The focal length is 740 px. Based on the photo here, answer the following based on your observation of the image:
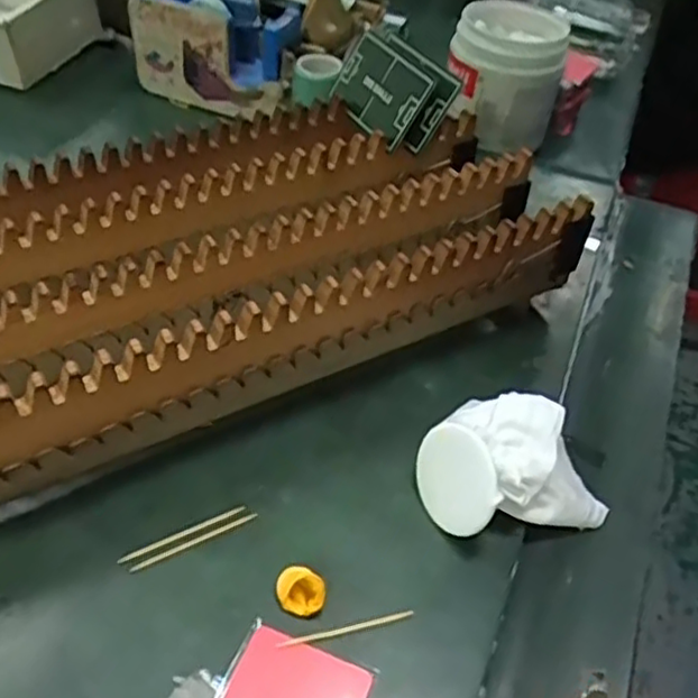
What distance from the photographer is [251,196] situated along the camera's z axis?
43.8 centimetres

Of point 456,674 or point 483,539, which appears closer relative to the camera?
point 456,674

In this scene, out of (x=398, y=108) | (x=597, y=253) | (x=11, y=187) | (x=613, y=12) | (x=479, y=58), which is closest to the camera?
(x=11, y=187)

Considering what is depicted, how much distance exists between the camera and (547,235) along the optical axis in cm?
42.3

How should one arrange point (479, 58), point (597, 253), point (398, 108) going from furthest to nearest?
point (479, 58), point (597, 253), point (398, 108)

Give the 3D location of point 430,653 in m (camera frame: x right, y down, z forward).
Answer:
(0.035, 0.132, 0.321)

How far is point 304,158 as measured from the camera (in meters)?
0.444

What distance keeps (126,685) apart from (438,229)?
0.295 meters

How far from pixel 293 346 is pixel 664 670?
0.980 metres

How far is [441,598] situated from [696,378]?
130.0 cm

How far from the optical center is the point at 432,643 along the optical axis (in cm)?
32.4

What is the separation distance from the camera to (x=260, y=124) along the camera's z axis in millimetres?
475

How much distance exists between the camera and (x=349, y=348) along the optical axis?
395mm

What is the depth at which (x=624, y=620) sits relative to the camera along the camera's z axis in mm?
352

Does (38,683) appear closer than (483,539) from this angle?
Yes

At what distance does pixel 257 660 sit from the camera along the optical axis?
312 mm

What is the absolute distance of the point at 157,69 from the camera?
60.7 centimetres

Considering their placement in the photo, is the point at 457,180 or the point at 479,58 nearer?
the point at 457,180

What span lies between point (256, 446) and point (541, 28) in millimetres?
425

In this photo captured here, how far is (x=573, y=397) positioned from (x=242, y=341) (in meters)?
0.211

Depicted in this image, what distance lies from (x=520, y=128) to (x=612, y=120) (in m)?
0.152

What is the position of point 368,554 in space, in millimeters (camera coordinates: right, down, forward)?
(9, 97, 352)

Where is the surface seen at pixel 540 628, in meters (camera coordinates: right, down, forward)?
(0.088, 0.129, 0.342)
